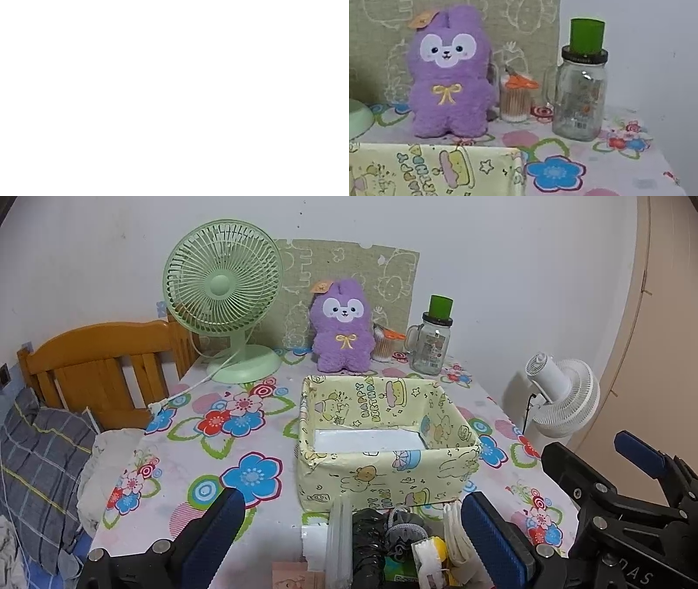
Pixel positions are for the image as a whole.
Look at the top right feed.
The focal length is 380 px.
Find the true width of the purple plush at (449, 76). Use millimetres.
Looks like 125mm.
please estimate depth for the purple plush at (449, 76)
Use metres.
It's roughly 0.577m from the lens.
